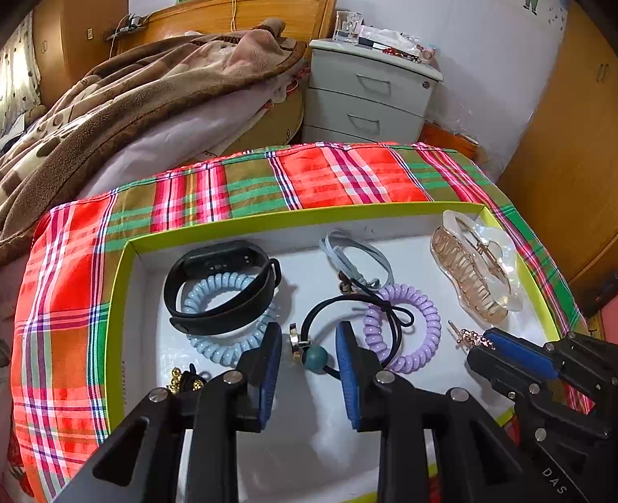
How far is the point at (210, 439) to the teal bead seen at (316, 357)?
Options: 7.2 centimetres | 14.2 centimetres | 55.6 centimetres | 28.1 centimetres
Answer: 7.2 centimetres
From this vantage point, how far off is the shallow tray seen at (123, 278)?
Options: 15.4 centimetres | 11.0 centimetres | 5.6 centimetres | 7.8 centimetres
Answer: 11.0 centimetres
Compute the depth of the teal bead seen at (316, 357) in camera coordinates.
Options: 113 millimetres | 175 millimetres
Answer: 113 millimetres
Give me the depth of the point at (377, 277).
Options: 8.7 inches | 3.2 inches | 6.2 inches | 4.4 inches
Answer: 6.2 inches
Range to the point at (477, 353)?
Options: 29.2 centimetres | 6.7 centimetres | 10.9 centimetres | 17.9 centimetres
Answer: 10.9 centimetres
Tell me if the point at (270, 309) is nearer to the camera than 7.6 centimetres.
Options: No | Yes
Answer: No
